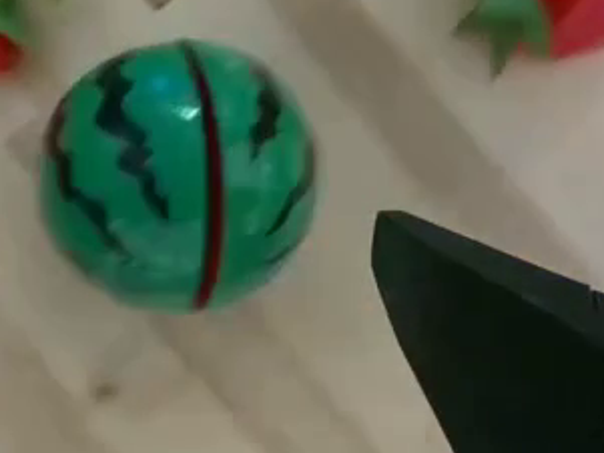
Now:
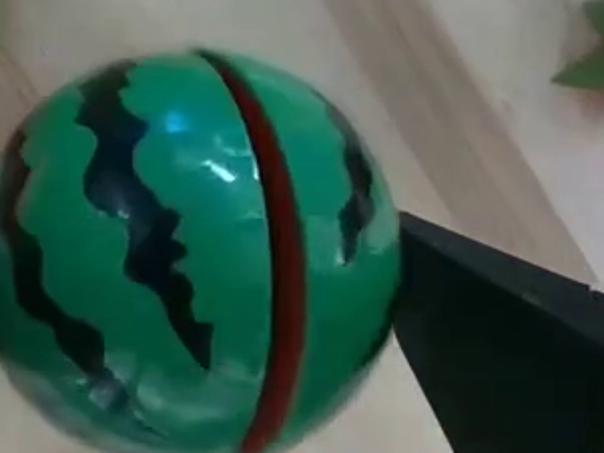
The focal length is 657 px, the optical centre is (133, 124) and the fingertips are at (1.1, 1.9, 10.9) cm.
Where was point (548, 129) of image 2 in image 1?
[453, 74]
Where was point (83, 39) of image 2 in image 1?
[98, 48]
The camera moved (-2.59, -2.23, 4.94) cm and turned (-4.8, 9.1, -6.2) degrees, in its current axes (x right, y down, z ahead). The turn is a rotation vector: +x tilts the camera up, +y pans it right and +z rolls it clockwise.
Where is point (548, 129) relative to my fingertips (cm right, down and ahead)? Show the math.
Same point in image 1: (453, 74)
Lens distortion: small
Without the rotation = (453, 74) rotated by (4.8, -9.1, 6.2) degrees = (340, 51)
Disparity in x = 340 - 548 = -208 px
Pixels from centre = 340 - 133 = 207 px
Depth = (focal length × move right - pixels from centre × move ahead) / disparity = (657 × (-2.59) - 207 × 4.94) / (-208) = (-1701.63 - 1022.58) / (-208) = -2724.21 / (-208) = 13.1 cm
Right of the camera = (x - centre x) × depth / focal length = (548 - 133) × 13.1 / 657 = 8.3 cm
Down from the camera = (y - centre y) × depth / focal length = (129 - 124) × 13.1 / 657 = 0.1 cm
Offset = (right, down, depth) - fingertips = (8.3, 0.1, 13.1) - (1.1, 1.9, 10.9) = (7.2, -1.8, 2.2) cm
Between the fingers? no
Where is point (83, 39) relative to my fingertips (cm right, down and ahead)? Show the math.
Same point in image 1: (98, 48)
Lens distortion: small
Without the rotation = (98, 48) rotated by (4.8, -9.1, 6.2) degrees = (2, -20)
Disparity in x = 2 - 83 = -81 px
Pixels from centre = 2 - 133 = -131 px
Depth = (focal length × move right - pixels from centre × move ahead) / disparity = (657 × (-2.59) - (-131) × 4.94) / (-81) = (-1701.63 - (-647.14)) / (-81) = -1054.49 / (-81) = 13.0 cm
Right of the camera = (x - centre x) × depth / focal length = (83 - 133) × 13.0 / 657 = -1.0 cm
Down from the camera = (y - centre y) × depth / focal length = (39 - 124) × 13.0 / 657 = -1.7 cm
Offset = (right, down, depth) - fingertips = (-1.0, -1.7, 13.0) - (1.1, 1.9, 10.9) = (-2.1, -3.6, 2.1) cm
Between the fingers? no
